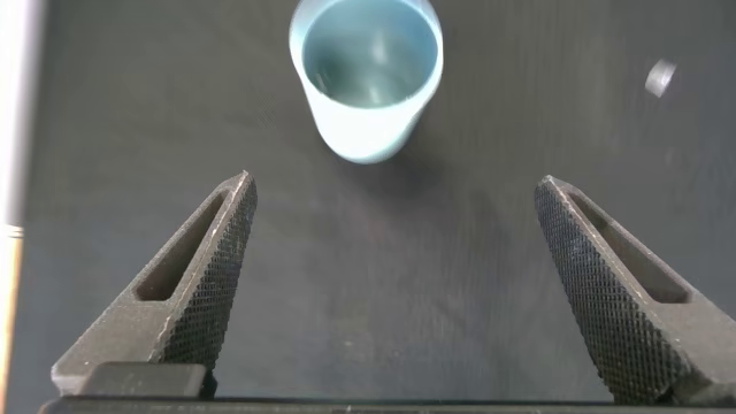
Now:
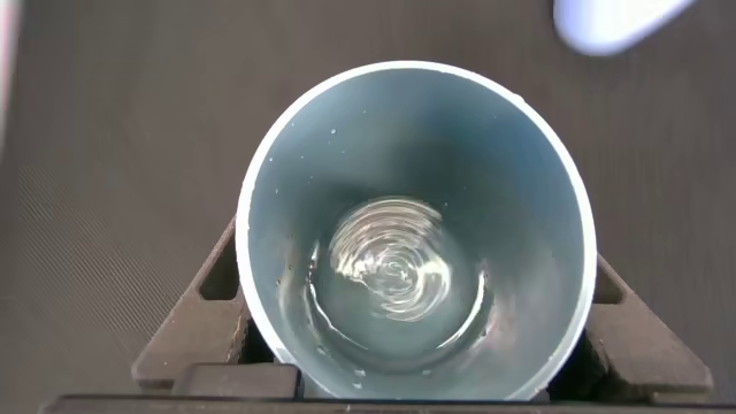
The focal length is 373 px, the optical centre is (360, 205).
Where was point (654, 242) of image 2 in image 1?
[539, 60]
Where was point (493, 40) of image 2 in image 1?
out of view
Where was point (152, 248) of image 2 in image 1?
[169, 18]
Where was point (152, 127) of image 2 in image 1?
out of view
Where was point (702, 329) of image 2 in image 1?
[554, 118]
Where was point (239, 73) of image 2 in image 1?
out of view
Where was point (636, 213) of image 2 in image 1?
[532, 40]
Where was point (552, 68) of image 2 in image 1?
out of view
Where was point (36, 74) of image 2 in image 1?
out of view
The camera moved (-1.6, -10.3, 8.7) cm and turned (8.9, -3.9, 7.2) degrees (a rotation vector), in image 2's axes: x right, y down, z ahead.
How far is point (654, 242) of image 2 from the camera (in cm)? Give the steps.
Match in image 1: (539, 60)
Lens distortion: small
Corrected for the turn = (539, 60) rotated by (-8.9, 3.9, -7.2) degrees = (545, 98)
Disparity in y = 98 - 242 = -144 px
Pixels from centre = 98 - 205 = -107 px
Depth = (focal length * move down - pixels from centre * move ahead) / disparity = (373 * (-10.3) - (-107) * 8.7) / (-144) = (-3841.9 - (-930.9)) / (-144) = -2911 / (-144) = 20.2 cm
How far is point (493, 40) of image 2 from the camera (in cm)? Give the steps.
Match in image 1: out of view, so can't triangulate
Depth by eye ≈ 23.9 cm
